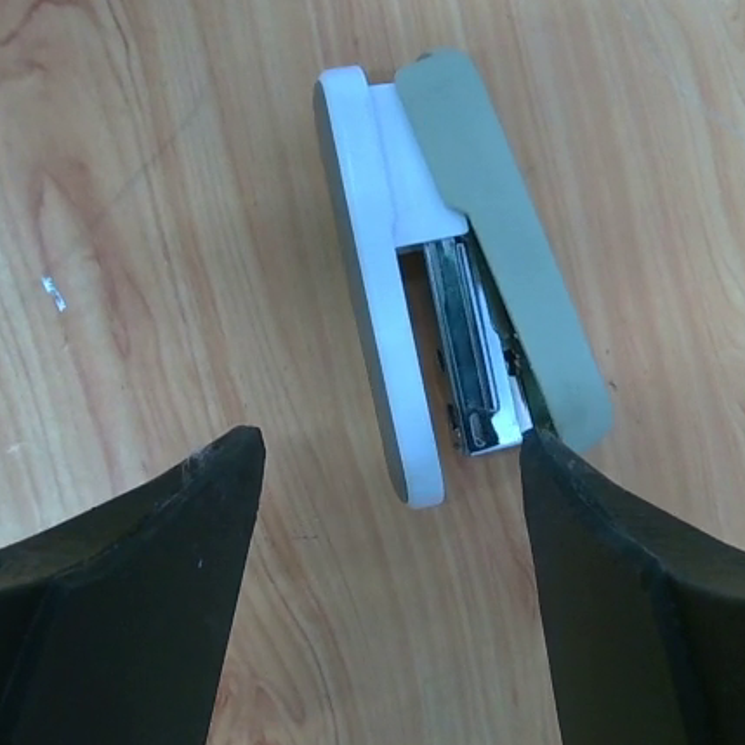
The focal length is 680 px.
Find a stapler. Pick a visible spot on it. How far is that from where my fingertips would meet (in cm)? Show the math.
Where the fingertips would meet: pixel (389, 445), depth ≈ 14.9 cm
Stapler: pixel (421, 169), depth ≈ 15.5 cm
Forward = object depth - fingertip depth = 15.5 - 14.9 = 0.6 cm
Right of the fingertips ≈ 0.7 cm
Down from the fingertips ≈ -6.3 cm
Total distance = sqrt(forward^2 + right^2 + down^2) = sqrt(0.6^2 + 0.7^2 + (-6.3)^2) = 6.4 cm
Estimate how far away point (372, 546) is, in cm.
18.2
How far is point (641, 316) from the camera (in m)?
0.20
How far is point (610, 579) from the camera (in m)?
0.08
